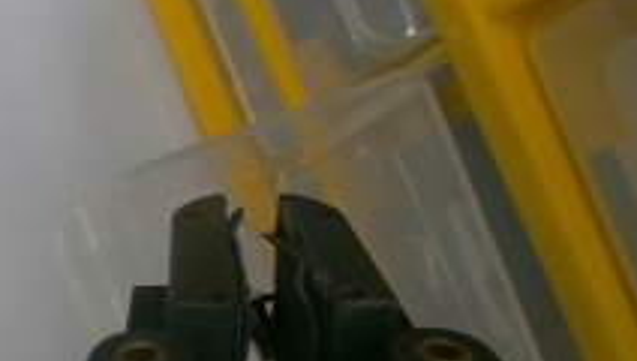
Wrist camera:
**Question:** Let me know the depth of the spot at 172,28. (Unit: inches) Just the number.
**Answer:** 11.8

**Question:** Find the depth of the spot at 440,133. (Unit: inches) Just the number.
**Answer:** 5.6

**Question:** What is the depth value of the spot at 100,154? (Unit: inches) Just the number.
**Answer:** 12.0

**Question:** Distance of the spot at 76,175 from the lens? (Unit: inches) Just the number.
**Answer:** 11.8

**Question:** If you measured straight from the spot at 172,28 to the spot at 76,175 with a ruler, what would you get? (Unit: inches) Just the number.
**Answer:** 3.3

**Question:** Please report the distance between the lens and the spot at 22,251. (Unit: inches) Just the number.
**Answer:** 11.3

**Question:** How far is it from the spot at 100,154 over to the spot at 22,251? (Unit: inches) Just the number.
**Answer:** 2.3

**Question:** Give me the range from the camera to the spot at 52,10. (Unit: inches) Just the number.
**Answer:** 12.1

